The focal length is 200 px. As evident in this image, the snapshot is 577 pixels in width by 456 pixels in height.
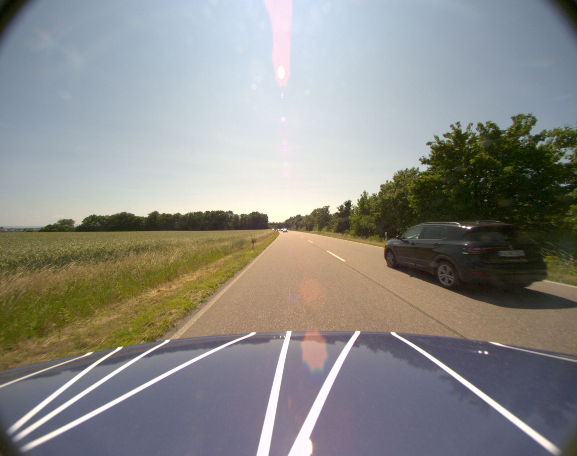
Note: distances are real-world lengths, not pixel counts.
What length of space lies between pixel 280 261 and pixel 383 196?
1547cm

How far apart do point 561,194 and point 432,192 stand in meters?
5.16

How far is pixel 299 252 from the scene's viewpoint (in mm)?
13860

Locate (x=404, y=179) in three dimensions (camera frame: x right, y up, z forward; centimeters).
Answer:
(1268, 559, 2229)

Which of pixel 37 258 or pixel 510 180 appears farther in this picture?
pixel 510 180

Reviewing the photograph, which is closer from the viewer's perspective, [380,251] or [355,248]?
[380,251]

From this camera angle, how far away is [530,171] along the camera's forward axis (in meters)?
9.80

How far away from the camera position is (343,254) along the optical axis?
12230 millimetres

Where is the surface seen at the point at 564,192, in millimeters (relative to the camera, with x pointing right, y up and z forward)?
(12482, 1715, 9195)

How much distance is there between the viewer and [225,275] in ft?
23.1

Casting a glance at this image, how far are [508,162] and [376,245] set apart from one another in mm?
8612

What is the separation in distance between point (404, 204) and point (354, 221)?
33.3ft

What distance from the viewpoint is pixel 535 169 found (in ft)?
31.4

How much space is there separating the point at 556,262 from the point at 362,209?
30915 mm

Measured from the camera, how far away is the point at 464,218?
1147 cm

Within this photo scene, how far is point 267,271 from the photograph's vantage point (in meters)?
7.90

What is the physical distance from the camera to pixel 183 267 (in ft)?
28.0

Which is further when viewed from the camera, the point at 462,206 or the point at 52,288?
the point at 462,206

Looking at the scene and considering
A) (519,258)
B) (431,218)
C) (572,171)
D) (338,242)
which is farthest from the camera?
(338,242)

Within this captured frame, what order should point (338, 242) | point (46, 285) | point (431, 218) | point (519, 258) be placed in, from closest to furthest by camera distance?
point (519, 258) < point (46, 285) < point (431, 218) < point (338, 242)

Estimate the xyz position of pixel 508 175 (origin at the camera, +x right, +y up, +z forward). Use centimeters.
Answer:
(990, 248, 915)

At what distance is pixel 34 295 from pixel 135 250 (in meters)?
6.12

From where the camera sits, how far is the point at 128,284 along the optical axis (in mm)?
6083
